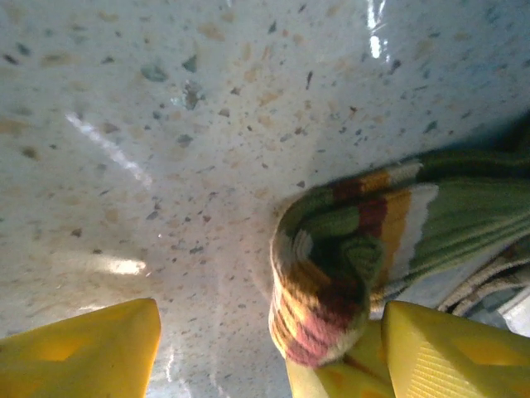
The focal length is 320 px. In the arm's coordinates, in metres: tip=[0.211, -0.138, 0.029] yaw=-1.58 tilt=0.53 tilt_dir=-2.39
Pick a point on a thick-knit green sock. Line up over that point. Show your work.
Thick-knit green sock: pixel (359, 238)
Going straight down, the gripper lands at: (246, 260)
Offset right in the image ≈ 0.033 m
Offset up in the image ≈ 0.009 m
Image right, in the arm's axes = (cos(yaw), sin(yaw)) = (cos(-1.58), sin(-1.58)) = (-0.009, -1.000)
Image up, in the arm's axes = (-sin(yaw), cos(yaw)) = (1.000, -0.009)
Move = offset right × image right + offset up × image up = 0.033 × (-0.009, -1.000) + 0.009 × (1.000, -0.009) = (0.009, -0.033) m
Target = tip + move = (0.211, -0.138) + (0.009, -0.033) = (0.220, -0.171) m
Distance to move = √(0.009² + (-0.033)²) = 0.034 m
Lined up before the move (within 0.02 m)? 0.034 ≥ 0.02, so no
